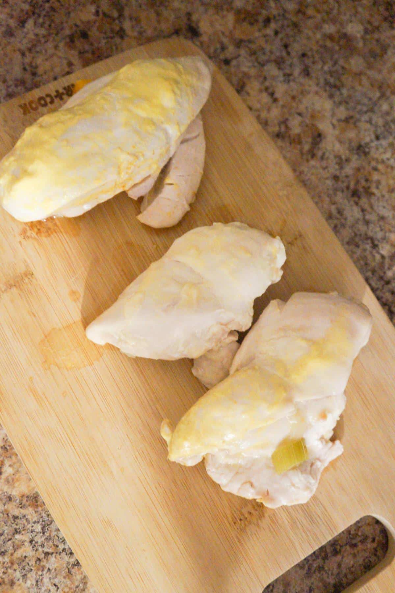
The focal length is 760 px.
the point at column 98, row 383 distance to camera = 54.2 cm
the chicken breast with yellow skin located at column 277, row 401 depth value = 50.4 cm
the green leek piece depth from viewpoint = 52.6 cm
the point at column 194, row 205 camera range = 56.8 cm
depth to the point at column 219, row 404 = 50.2 cm
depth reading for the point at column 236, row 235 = 53.3 cm
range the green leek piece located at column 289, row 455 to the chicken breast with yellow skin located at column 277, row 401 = 4.7 cm
